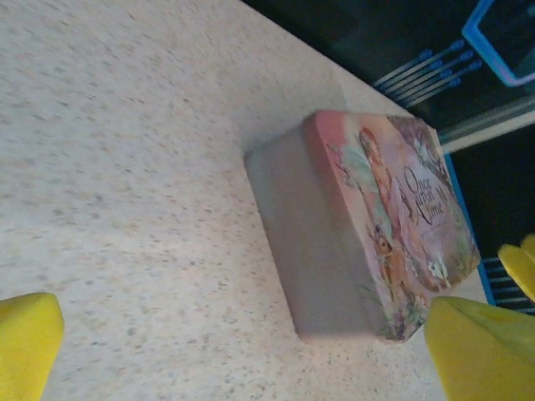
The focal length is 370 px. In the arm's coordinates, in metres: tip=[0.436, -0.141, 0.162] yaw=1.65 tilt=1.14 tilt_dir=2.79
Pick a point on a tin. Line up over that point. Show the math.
Tin: at (361, 226)
Going straight down, the gripper lands at: (53, 344)
Offset right in the image ≈ 0.166 m
Offset up in the image ≈ 0.082 m
Image right, in the arm's axes = (cos(yaw), sin(yaw)) = (cos(1.65), sin(1.65)) = (-0.079, 0.997)
Image up, in the arm's axes = (-sin(yaw), cos(yaw)) = (-0.997, -0.079)
Move = offset right × image right + offset up × image up = 0.166 × (-0.079, 0.997) + 0.082 × (-0.997, -0.079) = (-0.095, 0.159) m
Target = tip + move = (0.436, -0.141) + (-0.095, 0.159) = (0.341, 0.018) m
Distance to move = √((-0.095)² + 0.159²) = 0.185 m
Lined up before the move (within 0.02 m)? 0.185 ≥ 0.02, so no
